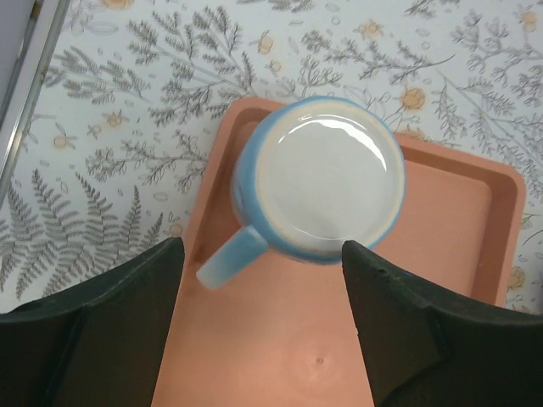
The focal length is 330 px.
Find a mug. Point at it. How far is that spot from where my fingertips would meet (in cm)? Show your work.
Where the fingertips would meet: pixel (261, 246), depth ≈ 14.9 cm
Mug: pixel (319, 174), depth ≈ 15.0 cm
Ahead = object depth − fingertip depth = 15.0 − 14.9 = 0.1 cm
Right of the fingertips ≈ 2.6 cm
Down from the fingertips ≈ -3.3 cm
Distance = √(ahead² + right² + down²) = √(0.1² + 2.6² + (-3.3)²) = 4.2 cm
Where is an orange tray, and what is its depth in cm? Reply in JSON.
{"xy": [270, 339], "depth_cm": 23.7}
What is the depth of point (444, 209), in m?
0.256
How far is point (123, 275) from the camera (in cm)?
9.8
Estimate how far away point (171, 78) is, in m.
0.252
